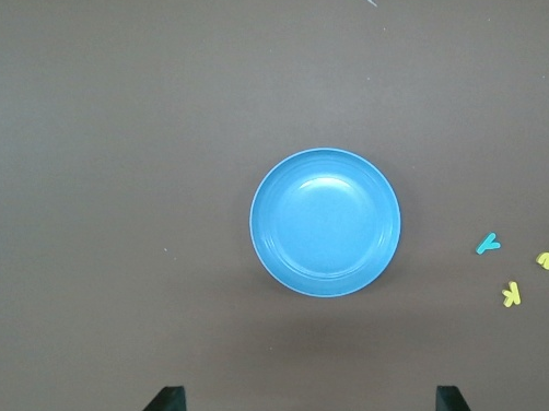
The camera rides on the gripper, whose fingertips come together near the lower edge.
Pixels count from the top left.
Question: from the fingertips, is the blue plate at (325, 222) under 60 centimetres away
Return a boolean.
Answer: true

